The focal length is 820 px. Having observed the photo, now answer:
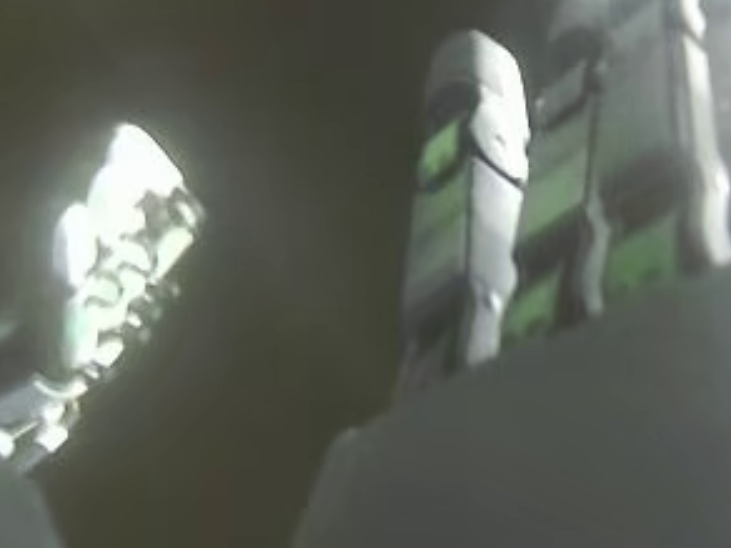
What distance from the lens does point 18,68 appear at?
0.84 m

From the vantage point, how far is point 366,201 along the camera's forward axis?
0.86 m

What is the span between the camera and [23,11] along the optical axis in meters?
0.84

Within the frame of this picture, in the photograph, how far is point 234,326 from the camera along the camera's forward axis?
0.91m

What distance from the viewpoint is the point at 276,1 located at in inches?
32.71

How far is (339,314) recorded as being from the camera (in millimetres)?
896

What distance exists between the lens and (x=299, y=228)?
878 millimetres
